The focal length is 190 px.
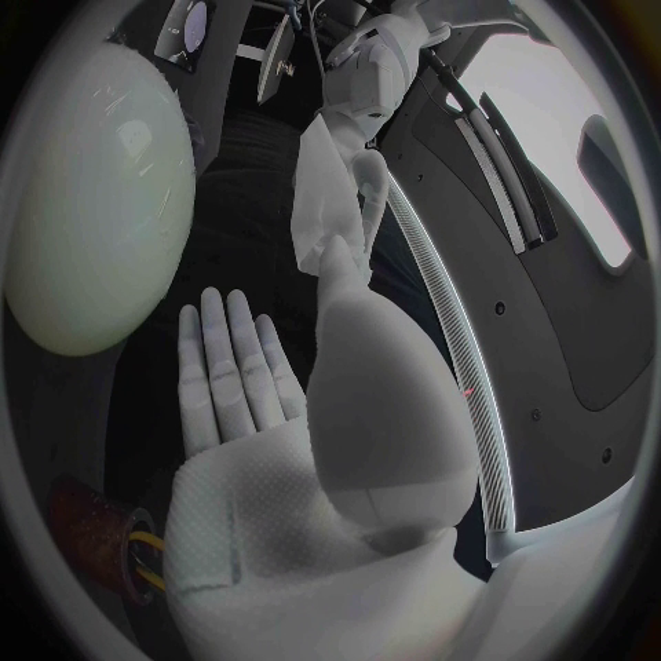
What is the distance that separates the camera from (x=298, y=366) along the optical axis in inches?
25.86

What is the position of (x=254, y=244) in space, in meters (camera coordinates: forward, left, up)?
(0.774, 0.324, 0.312)

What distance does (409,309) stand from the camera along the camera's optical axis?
3.843ft

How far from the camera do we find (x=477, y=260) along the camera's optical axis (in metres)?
1.065

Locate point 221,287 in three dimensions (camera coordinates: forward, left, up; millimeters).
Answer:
(623, 390, 129)

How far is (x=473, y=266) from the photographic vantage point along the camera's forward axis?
1.094 metres

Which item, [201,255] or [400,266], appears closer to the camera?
[201,255]

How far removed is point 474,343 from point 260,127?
7.746 ft

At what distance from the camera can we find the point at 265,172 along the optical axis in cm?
103.5

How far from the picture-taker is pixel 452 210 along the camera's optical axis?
1.233 metres

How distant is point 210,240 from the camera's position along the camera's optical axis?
26.22 inches

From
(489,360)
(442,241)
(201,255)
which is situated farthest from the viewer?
(442,241)

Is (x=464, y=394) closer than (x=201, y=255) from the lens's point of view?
No

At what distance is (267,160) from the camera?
1116mm

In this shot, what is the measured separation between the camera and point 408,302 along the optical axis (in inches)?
47.26

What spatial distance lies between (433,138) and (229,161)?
6.240ft

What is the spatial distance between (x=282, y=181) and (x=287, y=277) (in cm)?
68.5

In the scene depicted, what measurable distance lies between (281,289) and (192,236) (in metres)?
0.440

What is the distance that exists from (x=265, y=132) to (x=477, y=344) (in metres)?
2.259

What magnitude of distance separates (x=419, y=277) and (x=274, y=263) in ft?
3.946

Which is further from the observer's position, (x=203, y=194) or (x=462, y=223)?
(x=462, y=223)

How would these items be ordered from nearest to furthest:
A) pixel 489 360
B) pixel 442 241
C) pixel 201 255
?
pixel 201 255
pixel 489 360
pixel 442 241

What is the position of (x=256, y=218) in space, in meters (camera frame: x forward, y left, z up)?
(0.843, 0.348, 0.456)
